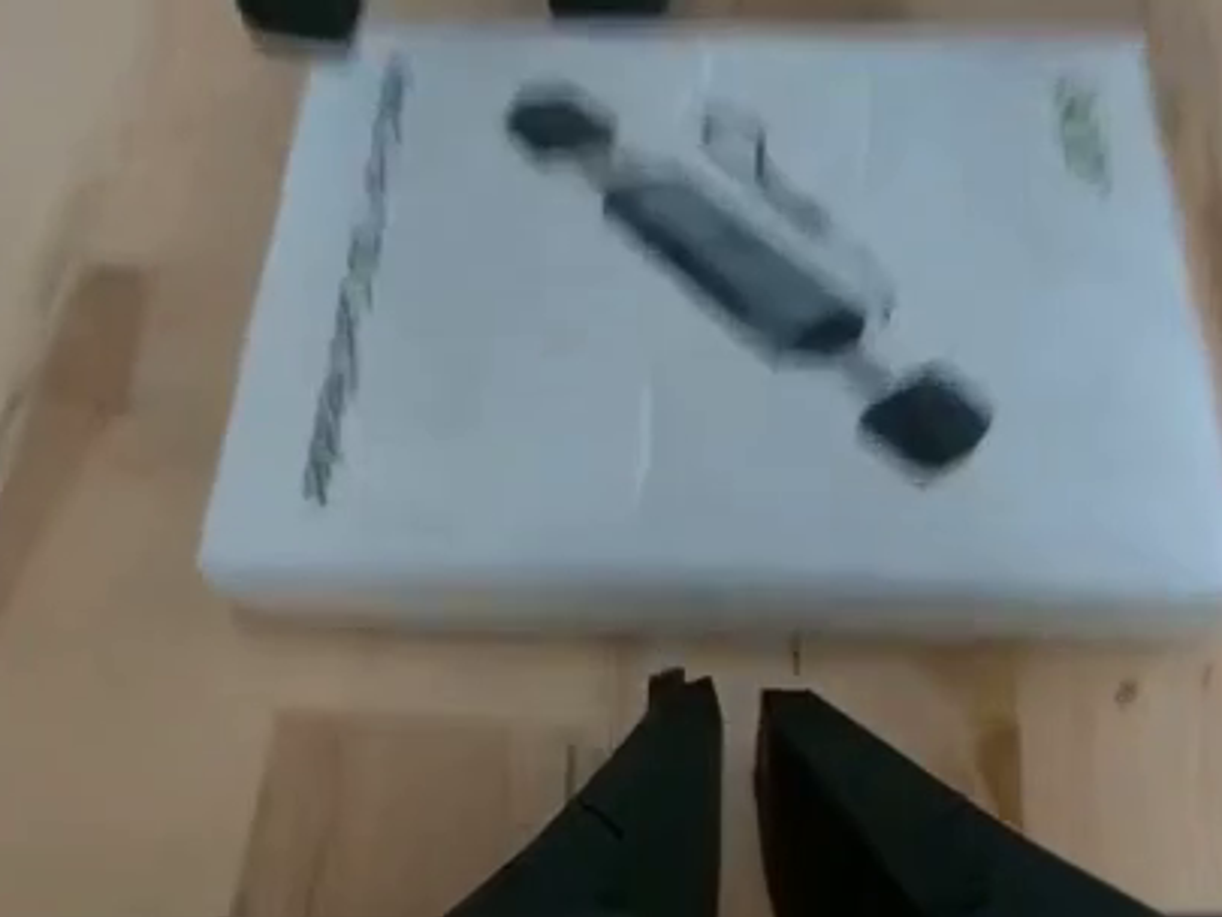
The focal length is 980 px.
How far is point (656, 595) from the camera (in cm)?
11.1
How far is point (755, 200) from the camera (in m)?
0.130
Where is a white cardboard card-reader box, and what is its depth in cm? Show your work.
Position in the image: (728, 360)
Endpoints: (251, 324), (1199, 337)
Size in pixels = sqrt((1199 - 251)**2 + (337 - 324)**2) = 948 px
Physical size ~ 12.0 cm
Depth = focal length * physical size / size in pixels = 980 * 12.0 / 948 = 12.4 cm
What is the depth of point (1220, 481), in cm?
11.4
